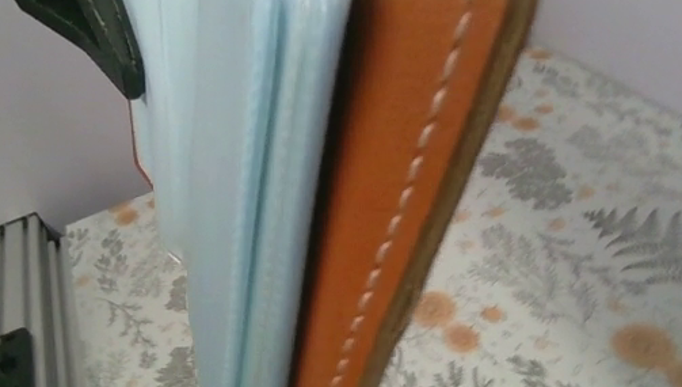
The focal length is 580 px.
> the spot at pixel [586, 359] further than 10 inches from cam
yes
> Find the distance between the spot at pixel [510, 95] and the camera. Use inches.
30.8 inches
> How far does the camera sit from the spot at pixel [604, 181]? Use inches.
24.7 inches
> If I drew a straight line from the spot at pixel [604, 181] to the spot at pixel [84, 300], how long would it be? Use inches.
22.4 inches
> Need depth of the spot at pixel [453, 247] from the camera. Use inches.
23.1 inches
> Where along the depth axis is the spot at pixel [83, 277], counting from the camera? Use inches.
25.1 inches
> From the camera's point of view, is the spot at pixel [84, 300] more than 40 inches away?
no
